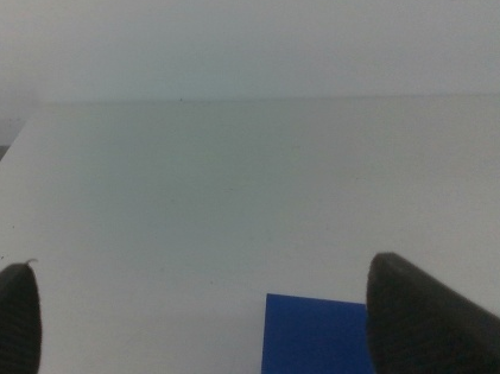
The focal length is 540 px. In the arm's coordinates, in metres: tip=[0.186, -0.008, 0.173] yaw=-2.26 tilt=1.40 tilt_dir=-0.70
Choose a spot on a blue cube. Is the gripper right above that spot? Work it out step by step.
Blue cube: at (316, 335)
Going straight down, the gripper lands: below the image
Gap right in the image ≈ 0.063 m
Gap up in the image ≈ 0.096 m
Image right, in the arm's axes = (cos(yaw), sin(yaw)) = (cos(-2.26), sin(-2.26)) = (-0.636, -0.772)
Image up, in the arm's axes = (-sin(yaw), cos(yaw)) = (0.772, -0.636)
Move = gap right × image right + gap up × image up = 0.063 × (-0.636, -0.772) + 0.096 × (0.772, -0.636) = (0.034, -0.110) m
Goal = tip + move = (0.186, -0.008) + (0.034, -0.110) = (0.220, -0.118) m
Length of the move = √(0.034² + (-0.110)²) = 0.115 m
Lined up (within 0.02 m)? 0.115 ≥ 0.02, so no
